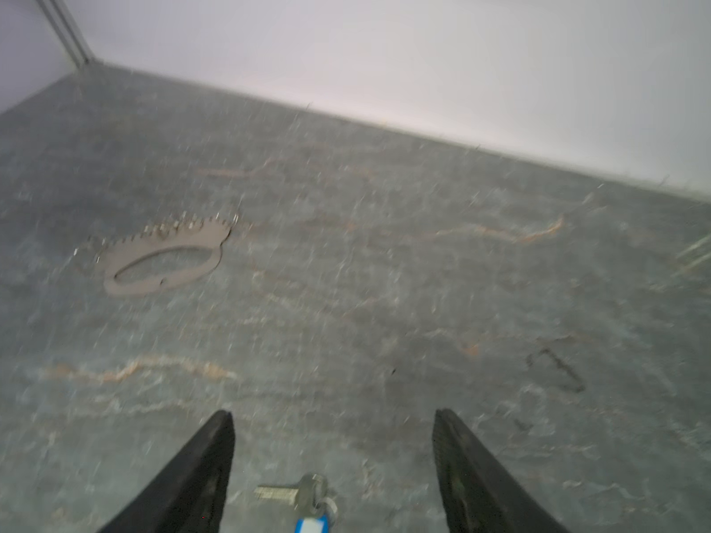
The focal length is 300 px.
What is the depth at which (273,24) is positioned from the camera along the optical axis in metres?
0.45

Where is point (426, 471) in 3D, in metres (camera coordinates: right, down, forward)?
(0.054, 0.147, 0.241)

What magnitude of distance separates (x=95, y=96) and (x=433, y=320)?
2.204ft

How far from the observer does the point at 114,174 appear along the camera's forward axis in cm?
39.4

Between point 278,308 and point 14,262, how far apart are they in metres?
0.31

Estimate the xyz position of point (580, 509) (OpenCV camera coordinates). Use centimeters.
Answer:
(16.3, 16.6, 23.8)

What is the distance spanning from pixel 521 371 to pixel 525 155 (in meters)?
0.32

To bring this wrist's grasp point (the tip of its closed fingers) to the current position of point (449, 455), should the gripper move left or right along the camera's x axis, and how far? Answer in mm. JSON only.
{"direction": "right", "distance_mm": 32}

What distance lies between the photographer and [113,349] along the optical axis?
0.885 feet

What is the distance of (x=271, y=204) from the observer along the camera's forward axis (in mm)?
379

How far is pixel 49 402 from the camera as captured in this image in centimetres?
24.2

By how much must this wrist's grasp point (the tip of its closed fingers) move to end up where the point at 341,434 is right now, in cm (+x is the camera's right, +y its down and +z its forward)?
(-0.4, 8.1, 15.3)

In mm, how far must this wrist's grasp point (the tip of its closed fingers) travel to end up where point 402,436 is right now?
183

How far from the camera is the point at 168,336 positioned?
0.920ft

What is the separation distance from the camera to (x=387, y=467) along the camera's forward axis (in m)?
0.24

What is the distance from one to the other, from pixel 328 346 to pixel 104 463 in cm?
19.6

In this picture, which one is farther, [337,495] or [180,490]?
[337,495]

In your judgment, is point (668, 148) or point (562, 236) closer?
point (562, 236)

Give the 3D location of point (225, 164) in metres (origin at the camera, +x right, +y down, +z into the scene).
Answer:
(-0.189, -0.139, 0.417)

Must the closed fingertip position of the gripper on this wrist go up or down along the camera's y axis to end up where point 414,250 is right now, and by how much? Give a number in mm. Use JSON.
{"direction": "up", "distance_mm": 66}

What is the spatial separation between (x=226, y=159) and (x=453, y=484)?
454mm

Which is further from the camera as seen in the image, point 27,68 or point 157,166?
point 27,68

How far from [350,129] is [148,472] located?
0.46 meters

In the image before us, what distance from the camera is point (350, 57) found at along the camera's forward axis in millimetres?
453

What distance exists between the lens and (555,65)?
39.8cm

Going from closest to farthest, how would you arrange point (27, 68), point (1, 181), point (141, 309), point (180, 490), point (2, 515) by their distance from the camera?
point (180, 490)
point (2, 515)
point (141, 309)
point (1, 181)
point (27, 68)

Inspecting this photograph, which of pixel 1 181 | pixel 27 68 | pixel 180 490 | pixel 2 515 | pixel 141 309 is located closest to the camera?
pixel 180 490
